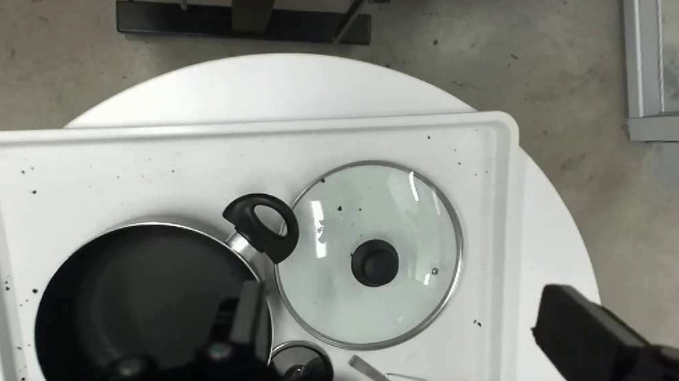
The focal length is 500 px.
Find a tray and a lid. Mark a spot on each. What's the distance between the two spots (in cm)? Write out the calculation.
Tray: at (239, 129), depth ≈ 59.7 cm
Lid: at (341, 270), depth ≈ 64.4 cm
Gap in the image plane ≈ 21.3 cm
Depth gap = 64.4 - 59.7 = 4.7 cm
Distance = √(gap in the image plane² + depth gap²) = √(21.3² + 4.7²) = 21.8 cm
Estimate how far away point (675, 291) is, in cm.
159.3
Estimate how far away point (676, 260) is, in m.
1.57
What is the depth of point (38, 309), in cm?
52.4
